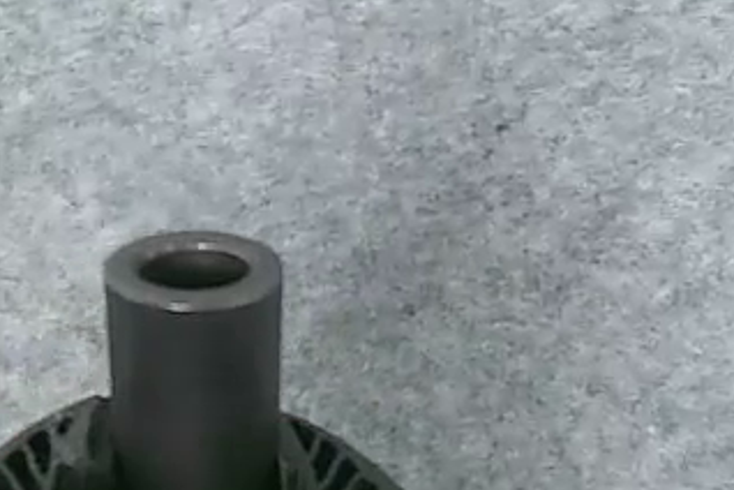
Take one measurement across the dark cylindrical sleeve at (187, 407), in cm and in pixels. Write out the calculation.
Real span ~ 2.0 cm
Edges: (109, 407), (280, 407)
Apparent span = 280 - 109 = 171 px
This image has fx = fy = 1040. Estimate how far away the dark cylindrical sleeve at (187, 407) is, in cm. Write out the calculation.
Depth = focal length * real span / apparent span = 1040 * 2.0 / 171 = 12.2 cm
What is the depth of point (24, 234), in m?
0.285
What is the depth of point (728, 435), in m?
0.229
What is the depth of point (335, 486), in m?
0.117
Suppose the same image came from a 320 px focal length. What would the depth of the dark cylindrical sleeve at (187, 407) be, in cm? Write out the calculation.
Depth = focal length * real span / apparent span = 320 * 2.0 / 171 = 3.7 cm
